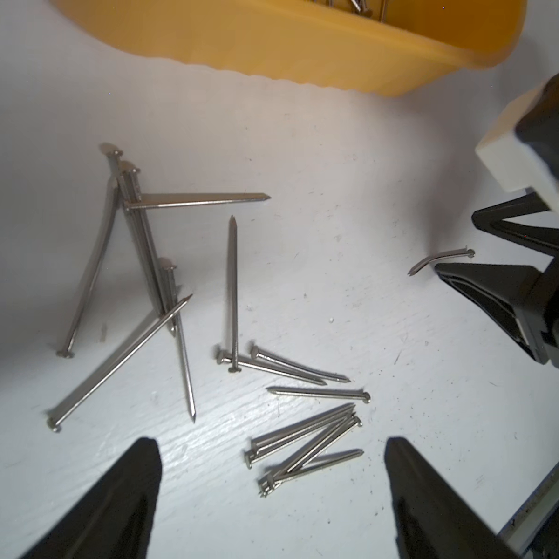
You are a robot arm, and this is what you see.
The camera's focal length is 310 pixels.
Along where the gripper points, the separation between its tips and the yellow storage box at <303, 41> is 0.087 m.
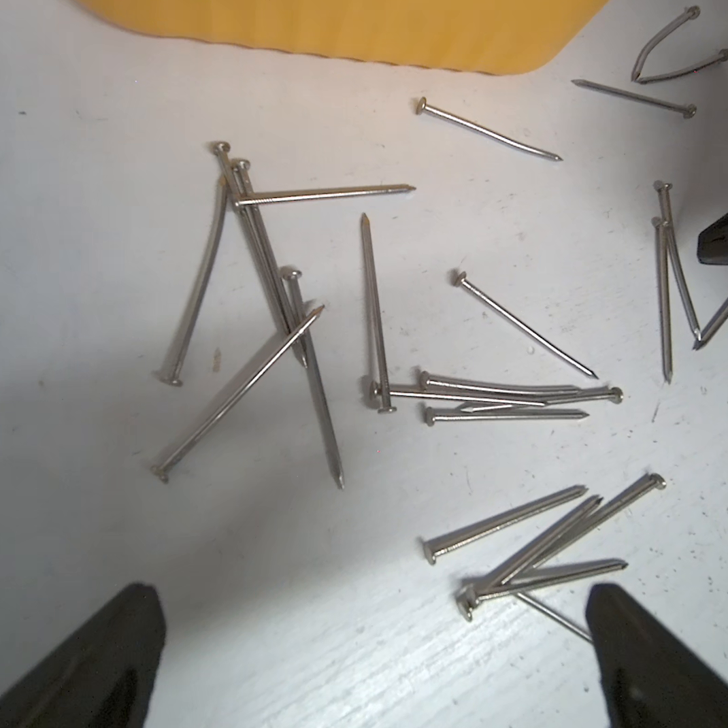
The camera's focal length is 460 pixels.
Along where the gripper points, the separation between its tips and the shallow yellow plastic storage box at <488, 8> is 0.142 m.
